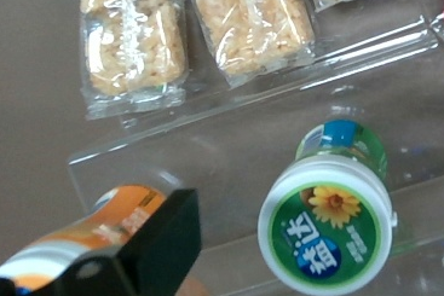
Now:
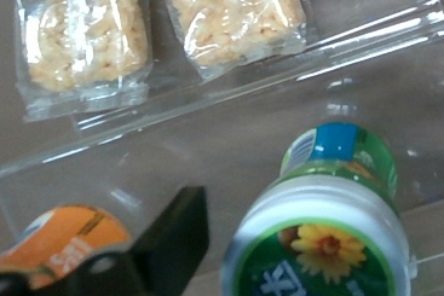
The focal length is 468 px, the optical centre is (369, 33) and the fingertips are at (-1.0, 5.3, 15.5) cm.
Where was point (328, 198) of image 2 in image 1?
[334, 169]
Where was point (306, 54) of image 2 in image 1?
[314, 66]
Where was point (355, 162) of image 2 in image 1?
[353, 148]
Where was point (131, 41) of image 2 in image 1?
[173, 55]
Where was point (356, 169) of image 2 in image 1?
[354, 152]
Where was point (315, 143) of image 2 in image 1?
[323, 134]
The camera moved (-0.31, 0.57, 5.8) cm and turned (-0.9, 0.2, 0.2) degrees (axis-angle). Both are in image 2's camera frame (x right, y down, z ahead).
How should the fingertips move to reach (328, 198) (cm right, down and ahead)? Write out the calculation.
Same point in image 1: (334, 169)
Lens distortion: small
Corrected for the turn = (334, 169) rotated by (0.9, -0.2, -0.2) degrees = (333, 161)
Parallax in y = 161 - 198 = -37 px
Pixels from centre = 161 - 33 = 128 px
Depth = (focal length * move down - pixels from centre * move ahead) / parallax = (468 * 0.57 - 128 * 5.8) / (-37) = (266.76 - 742.4) / (-37) = -475.64 / (-37) = 12.9 cm
Right of the camera = (x - centre x) * depth / focal length = (328 - 369) * 12.9 / 468 = -1.1 cm
Down from the camera = (y - centre y) * depth / focal length = (198 - 33) * 12.9 / 468 = 4.5 cm
Offset = (right, down, depth) - fingertips = (-1.1, 4.5, 12.9) - (-1.0, 5.3, 15.5) = (-0.1, -0.8, -2.6) cm
Between the fingers? maybe
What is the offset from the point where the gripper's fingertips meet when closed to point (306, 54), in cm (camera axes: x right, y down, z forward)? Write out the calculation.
Same point in image 1: (314, 66)
Lens distortion: small
Corrected for the turn = (314, 66) rotated by (0.9, -0.2, -0.2) degrees = (313, 59)
Parallax in x = 313 - 306 = 7 px, too small to triangulate
Depth by eye: about 29.0 cm
Right of the camera = (x - centre x) * depth / focal length = (306 - 369) * 29.0 / 468 = -3.9 cm
Down from the camera = (y - centre y) * depth / focal length = (54 - 33) * 29.0 / 468 = 1.3 cm
Offset = (right, down, depth) - fingertips = (-3.9, 1.3, 29.0) - (-1.0, 5.3, 15.5) = (-2.9, -4.0, 13.5) cm
Between the fingers? no
